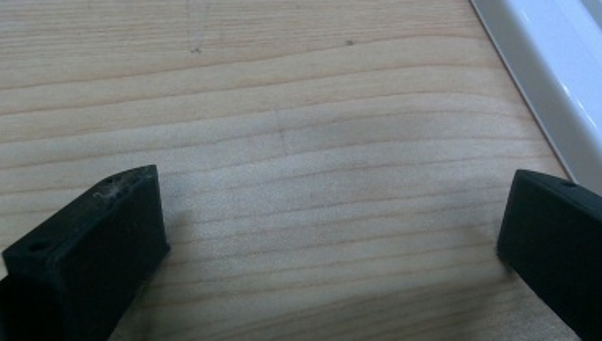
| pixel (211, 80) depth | 0.120 m. |
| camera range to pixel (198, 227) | 0.099 m. |
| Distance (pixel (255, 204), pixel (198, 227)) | 0.017 m. |
